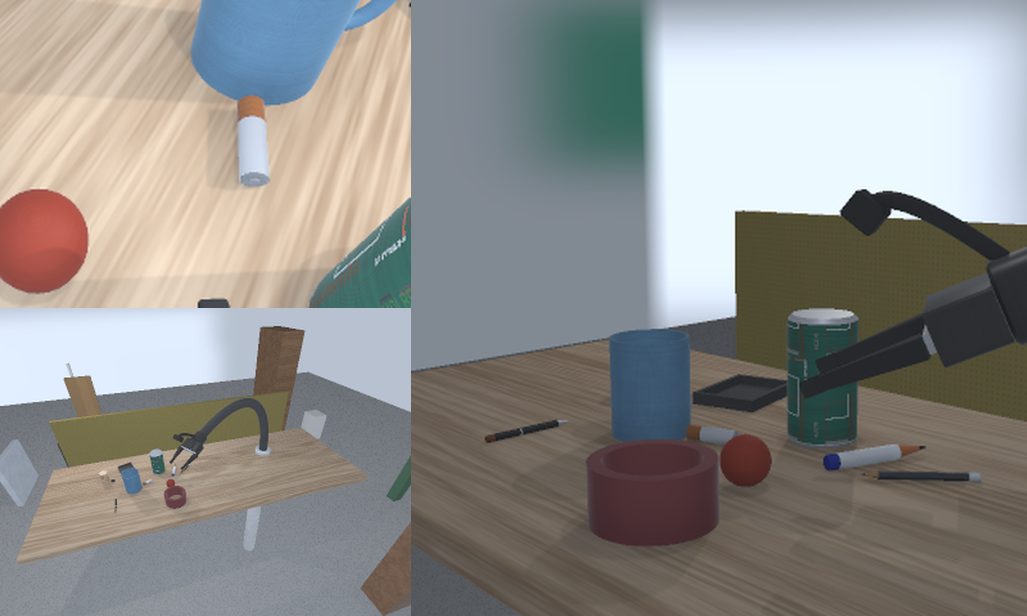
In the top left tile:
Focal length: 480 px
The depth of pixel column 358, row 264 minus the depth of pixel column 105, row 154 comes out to -6.6 centimeters.
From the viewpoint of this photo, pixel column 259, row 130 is 26.1 centimeters away.
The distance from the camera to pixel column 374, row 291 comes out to 17.1 centimeters.
